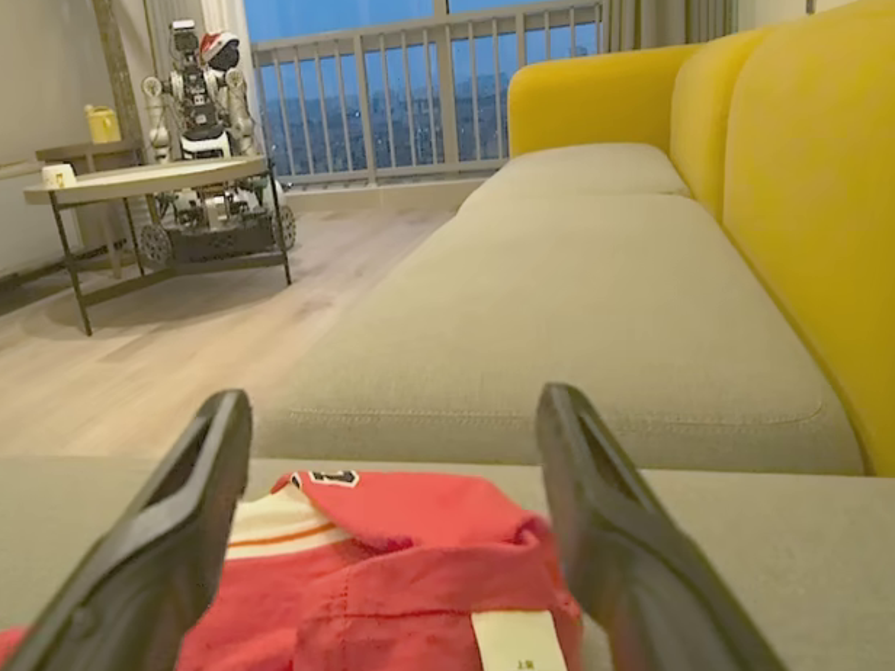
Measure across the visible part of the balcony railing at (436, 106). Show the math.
Physical size ~ 75.5 cm
Opposite edges: (424, 20), (447, 175)
Size in the image = sqrt((447 - 424)**2 + (175 - 20)**2) = 157 px
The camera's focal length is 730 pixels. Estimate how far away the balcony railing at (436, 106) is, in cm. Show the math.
Depth = focal length * physical size / size in the image = 730 * 75.5 / 157 = 351.1 cm
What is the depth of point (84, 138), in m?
3.247
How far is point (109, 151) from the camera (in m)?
2.910
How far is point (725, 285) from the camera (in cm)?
84.7
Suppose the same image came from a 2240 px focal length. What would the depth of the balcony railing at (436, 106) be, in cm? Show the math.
Depth = focal length * physical size / size in the image = 2240 * 75.5 / 157 = 1077.2 cm
